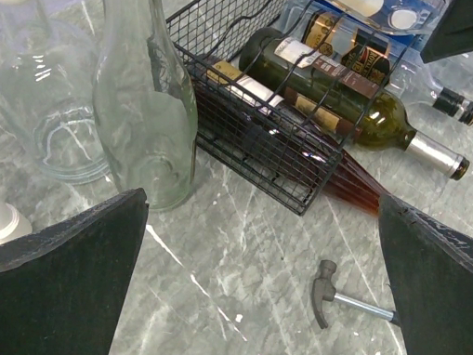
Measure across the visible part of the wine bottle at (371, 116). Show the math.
Actual size ≈ 29.1 cm
Opposite edges: (248, 40), (464, 174)
Size in the image = √((464 − 248)² + (174 − 40)²) = 254 px
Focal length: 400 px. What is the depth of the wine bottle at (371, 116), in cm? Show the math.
Depth = focal length × actual size ÷ size in the image = 400 × 29.1 ÷ 254 = 45.8 cm
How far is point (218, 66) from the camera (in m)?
0.43
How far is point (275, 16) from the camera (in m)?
0.58
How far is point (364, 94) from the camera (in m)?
0.45
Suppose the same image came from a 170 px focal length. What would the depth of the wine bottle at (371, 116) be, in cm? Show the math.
Depth = focal length × actual size ÷ size in the image = 170 × 29.1 ÷ 254 = 19.5 cm
